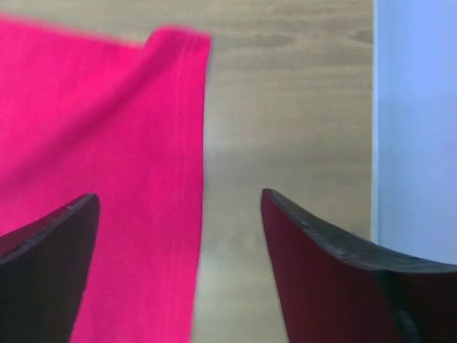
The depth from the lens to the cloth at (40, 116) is 25 centimetres.
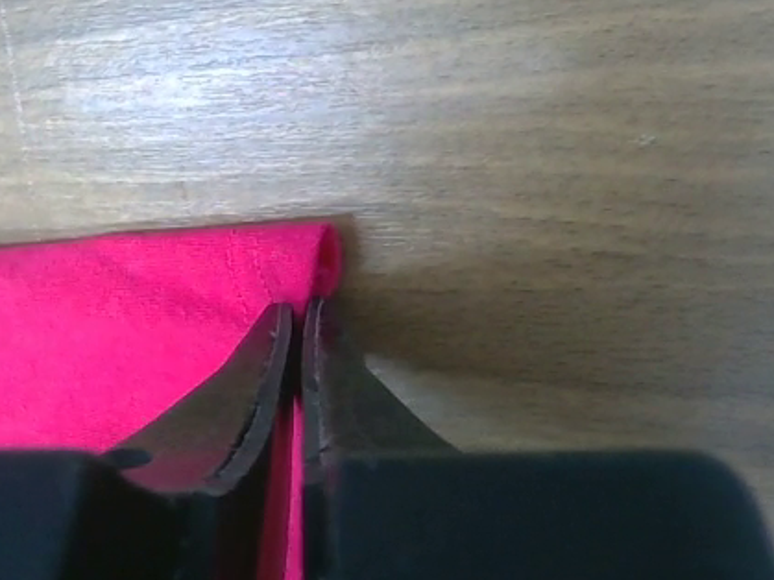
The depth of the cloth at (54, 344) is 18 centimetres.
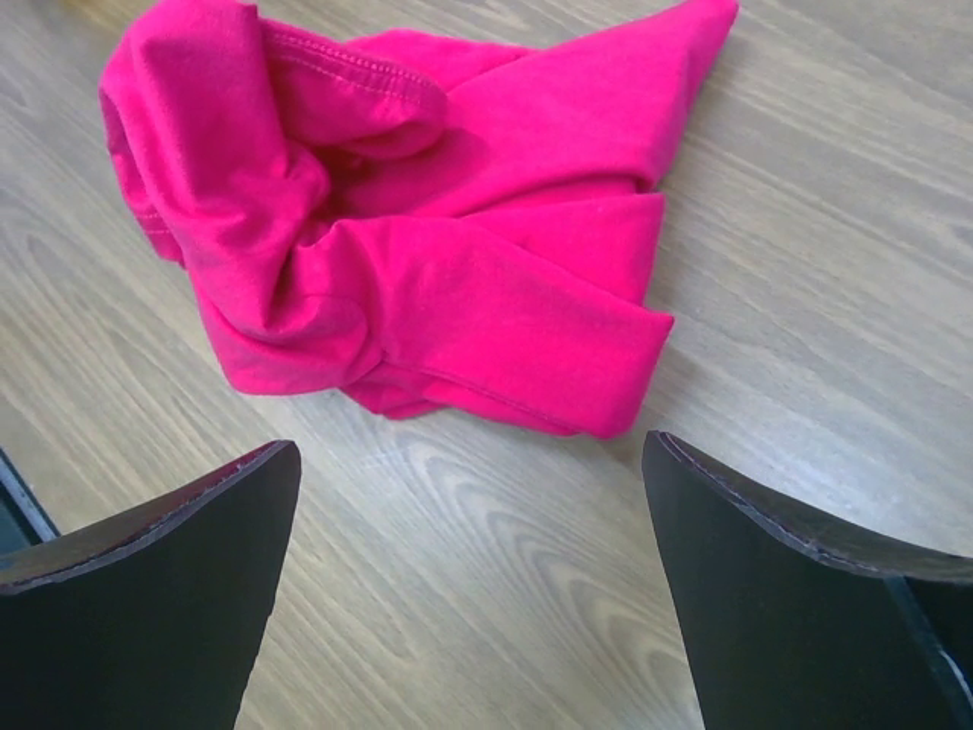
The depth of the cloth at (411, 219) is 24 centimetres.
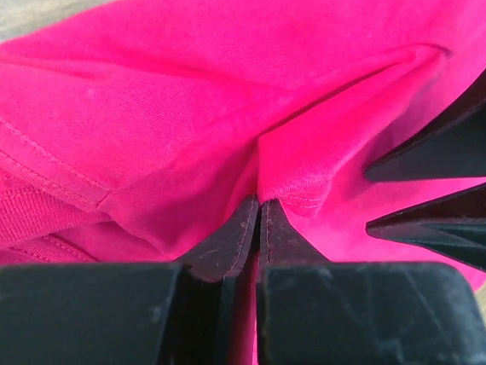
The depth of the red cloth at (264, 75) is 15 centimetres.
